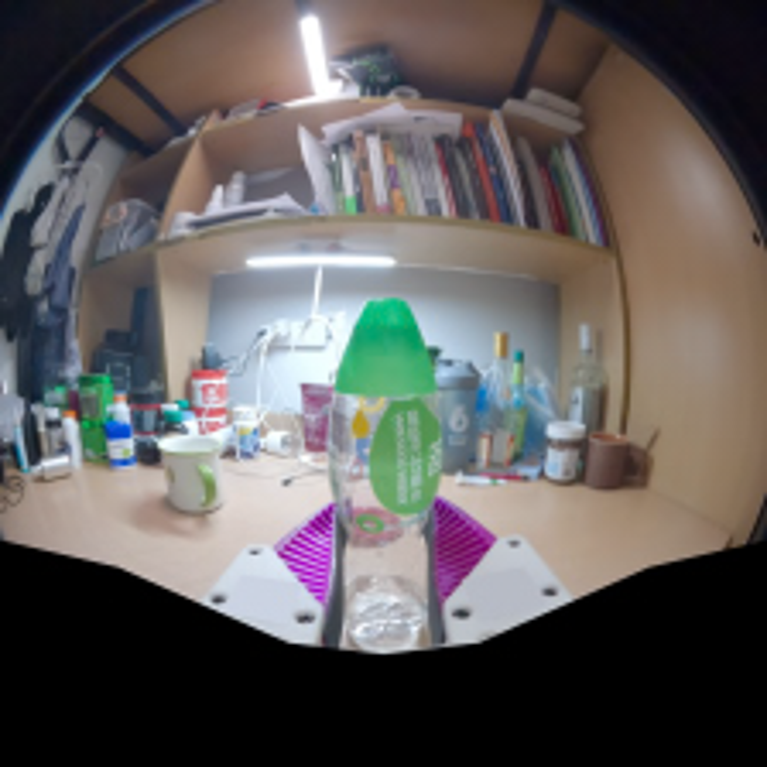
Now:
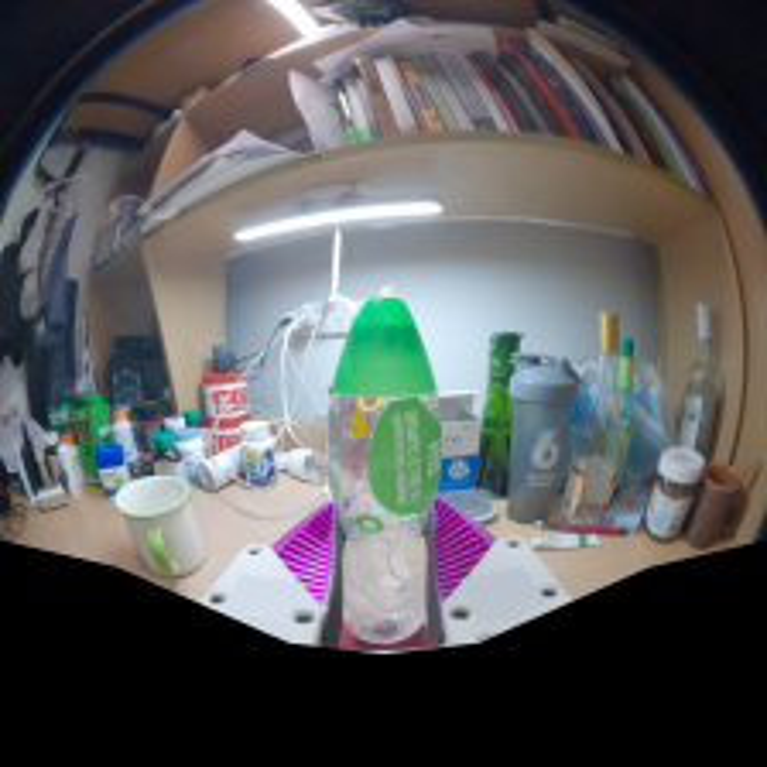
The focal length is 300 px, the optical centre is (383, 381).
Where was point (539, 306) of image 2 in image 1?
[457, 331]
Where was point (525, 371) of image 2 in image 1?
[443, 369]
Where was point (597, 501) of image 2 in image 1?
[502, 458]
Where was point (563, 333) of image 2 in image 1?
[475, 351]
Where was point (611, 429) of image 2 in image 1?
[508, 412]
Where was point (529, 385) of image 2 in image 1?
[445, 377]
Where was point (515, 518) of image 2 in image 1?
[442, 472]
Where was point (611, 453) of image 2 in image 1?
[509, 426]
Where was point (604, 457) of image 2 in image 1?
[504, 428]
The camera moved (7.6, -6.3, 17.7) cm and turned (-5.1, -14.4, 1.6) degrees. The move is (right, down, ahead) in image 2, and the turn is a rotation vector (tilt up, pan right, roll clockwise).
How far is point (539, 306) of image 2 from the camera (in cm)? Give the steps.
Match in image 1: (457, 331)
Lens distortion: too large to triangulate
Estimated depth: about 53.8 cm
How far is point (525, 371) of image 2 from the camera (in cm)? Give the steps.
Match in image 1: (443, 369)
Lens distortion: too large to triangulate
Estimated depth: about 32.8 cm
